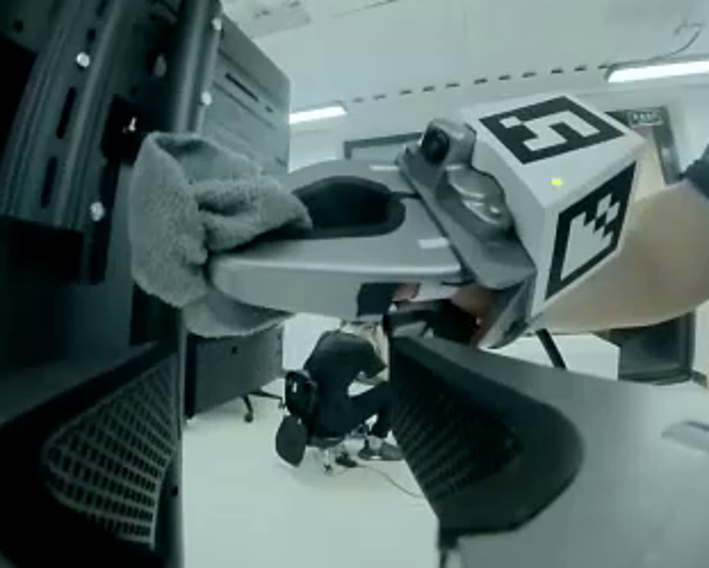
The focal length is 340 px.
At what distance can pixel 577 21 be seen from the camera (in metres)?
1.982

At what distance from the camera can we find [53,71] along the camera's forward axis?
164 millimetres

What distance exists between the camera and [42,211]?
7.22 inches

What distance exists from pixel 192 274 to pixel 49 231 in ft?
0.740

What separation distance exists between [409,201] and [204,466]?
2.346 metres

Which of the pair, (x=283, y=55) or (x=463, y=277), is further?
(x=283, y=55)

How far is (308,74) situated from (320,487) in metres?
3.167

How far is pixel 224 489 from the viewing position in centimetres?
180.5

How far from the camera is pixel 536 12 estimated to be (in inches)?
75.51

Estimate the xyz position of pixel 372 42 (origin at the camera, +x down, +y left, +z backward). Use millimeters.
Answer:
(-1860, -217, -2286)

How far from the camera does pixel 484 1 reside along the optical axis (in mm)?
1807

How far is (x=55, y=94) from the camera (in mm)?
172

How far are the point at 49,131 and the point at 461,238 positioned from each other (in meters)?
0.283

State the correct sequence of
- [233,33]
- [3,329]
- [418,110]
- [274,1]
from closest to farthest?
1. [3,329]
2. [233,33]
3. [274,1]
4. [418,110]

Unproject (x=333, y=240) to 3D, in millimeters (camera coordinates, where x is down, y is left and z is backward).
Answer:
(-17, 8, -143)

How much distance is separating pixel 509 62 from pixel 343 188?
3.391 meters

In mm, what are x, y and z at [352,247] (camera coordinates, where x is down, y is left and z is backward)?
(-14, 1, -141)

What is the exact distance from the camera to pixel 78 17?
0.548 ft

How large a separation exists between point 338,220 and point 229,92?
0.327 meters

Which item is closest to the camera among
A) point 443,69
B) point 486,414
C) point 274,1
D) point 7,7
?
point 486,414

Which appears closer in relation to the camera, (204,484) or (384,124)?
(204,484)

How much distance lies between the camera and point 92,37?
0.187 m

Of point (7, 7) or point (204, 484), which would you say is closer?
point (7, 7)
